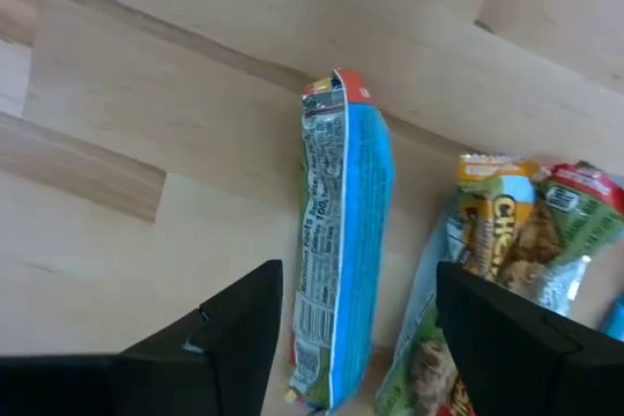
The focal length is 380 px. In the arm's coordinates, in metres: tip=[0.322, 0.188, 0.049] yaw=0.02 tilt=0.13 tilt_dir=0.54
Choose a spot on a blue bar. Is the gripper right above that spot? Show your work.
Blue bar: at (341, 231)
Where the gripper would land: (352, 260)
Offset right in the image ≈ -0.004 m
Offset up in the image ≈ 0.010 m
Image right, in the arm's axes = (cos(yaw), sin(yaw)) = (cos(0.02), sin(0.02)) = (1.000, 0.020)
Image up, in the arm's axes = (-sin(yaw), cos(yaw)) = (-0.020, 1.000)
Move = offset right × image right + offset up × image up = -0.004 × (1.000, 0.020) + 0.010 × (-0.020, 1.000) = (-0.004, 0.010) m
Target = tip + move = (0.322, 0.188) + (-0.004, 0.010) = (0.318, 0.198) m
Distance to move = √((-0.004)² + 0.010²) = 0.011 m
Lined up (within 0.02 m)? 0.011 < 0.02, so yes
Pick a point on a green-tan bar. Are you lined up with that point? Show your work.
Green-tan bar: at (496, 254)
Where the gripper would land: (352, 260)
Offset right in the image ≈ 0.050 m
Offset up in the image ≈ -0.001 m
Image right, in the arm's axes = (cos(yaw), sin(yaw)) = (cos(0.02), sin(0.02)) = (1.000, 0.020)
Image up, in the arm's axes = (-sin(yaw), cos(yaw)) = (-0.020, 1.000)
Move = offset right × image right + offset up × image up = 0.050 × (1.000, 0.020) + (-0.001) × (-0.020, 1.000) = (0.050, 0.000) m
Target = tip + move = (0.322, 0.188) + (0.050, 0.000) = (0.372, 0.188) m
Distance to move = √(0.050² + 0.000²) = 0.050 m
Lined up (within 0.02 m)? 0.050 ≥ 0.02, so no
